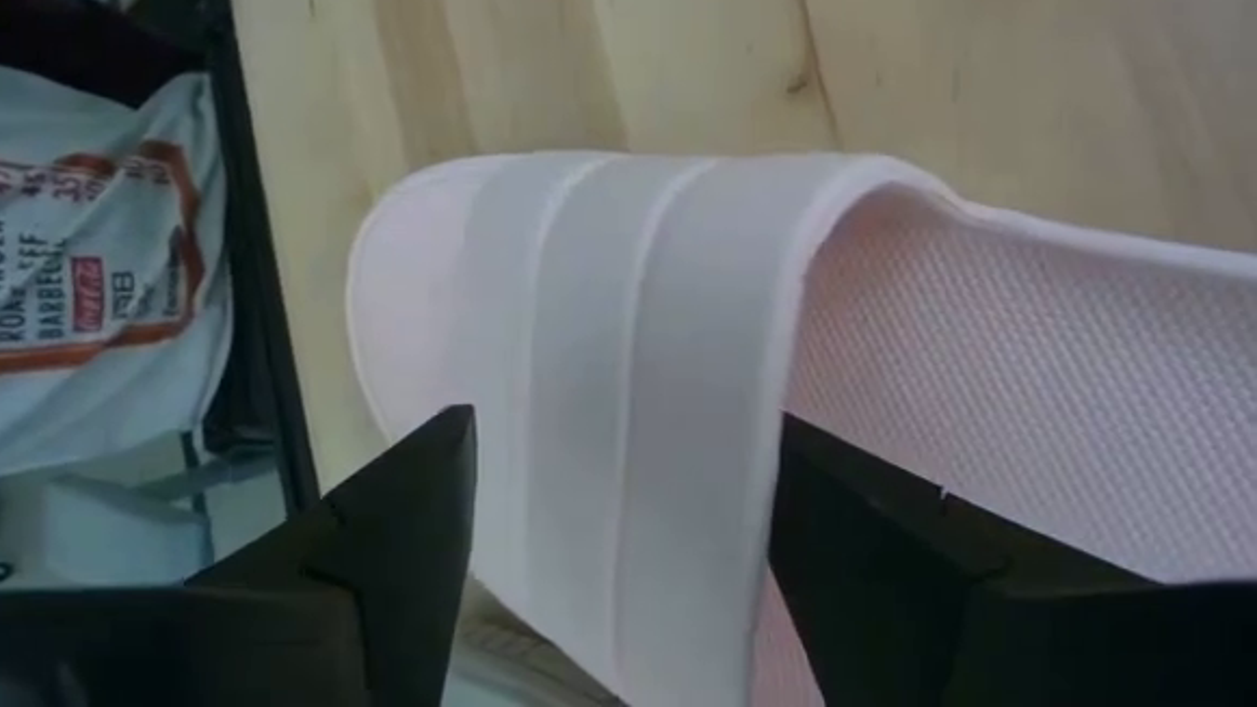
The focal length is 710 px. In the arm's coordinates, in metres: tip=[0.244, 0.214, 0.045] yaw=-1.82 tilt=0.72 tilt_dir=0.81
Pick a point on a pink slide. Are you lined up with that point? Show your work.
Pink slide: pixel (639, 299)
Spot straight below the gripper: (628, 432)
Gap right in the image: about 0.006 m
Gap up in the image: about 0.020 m
Image right, in the arm's axes = (cos(yaw), sin(yaw)) = (cos(-1.82), sin(-1.82)) = (-0.247, -0.969)
Image up, in the arm's axes = (-sin(yaw), cos(yaw)) = (0.969, -0.247)
Move = gap right * image right + gap up * image up = 0.006 * (-0.247, -0.969) + 0.020 * (0.969, -0.247) = (0.018, -0.011) m
New position = tip + move = (0.244, 0.214) + (0.018, -0.011) = (0.262, 0.203) m
Distance to move = sqrt(0.018^2 + (-0.011)^2) = 0.021 m
Lined up (within 0.02 m)? 0.021 >= 0.02, so no
